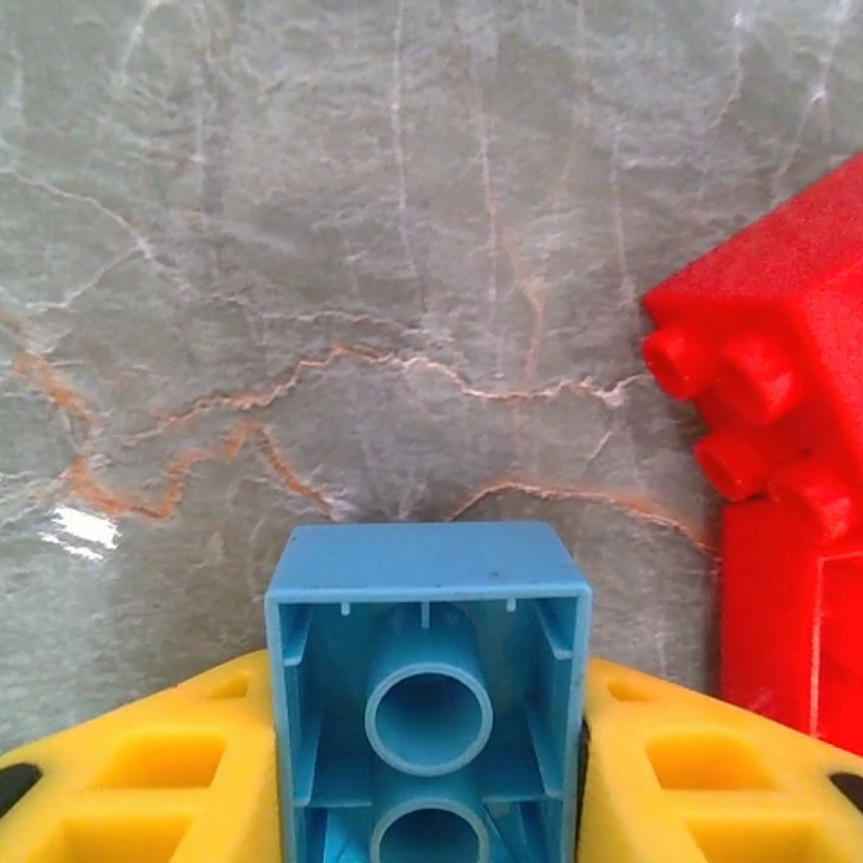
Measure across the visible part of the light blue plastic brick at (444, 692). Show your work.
Actual span: about 3.1 cm
Edges: (274, 692), (583, 692)
Span in the image = 583 - 274 = 309 px
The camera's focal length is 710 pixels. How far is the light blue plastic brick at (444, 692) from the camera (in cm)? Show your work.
Distance = focal length * actual span / span in the image = 710 * 3.1 / 309 = 7.1 cm
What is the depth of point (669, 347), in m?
0.08
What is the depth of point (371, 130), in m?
0.09
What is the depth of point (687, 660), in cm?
10.6
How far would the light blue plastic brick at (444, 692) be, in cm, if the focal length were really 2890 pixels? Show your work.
Distance = focal length * actual span / span in the image = 2890 * 3.1 / 309 = 29.0 cm
